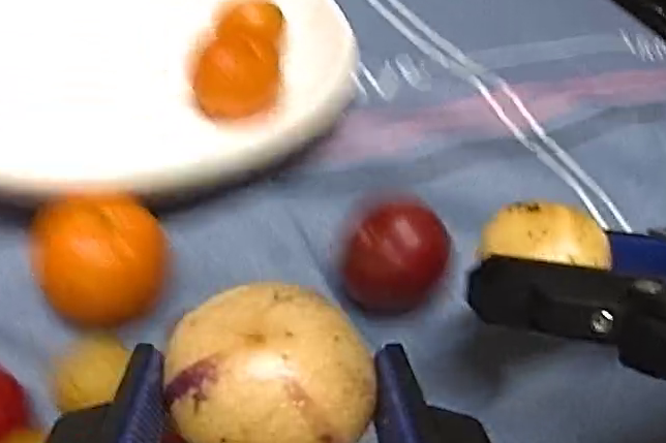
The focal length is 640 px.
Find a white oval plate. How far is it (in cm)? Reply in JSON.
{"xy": [27, 61], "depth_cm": 30.7}
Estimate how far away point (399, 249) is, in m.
0.21
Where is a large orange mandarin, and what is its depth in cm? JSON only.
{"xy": [96, 247], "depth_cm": 19.2}
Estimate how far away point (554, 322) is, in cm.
13.7
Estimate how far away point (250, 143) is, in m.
0.23
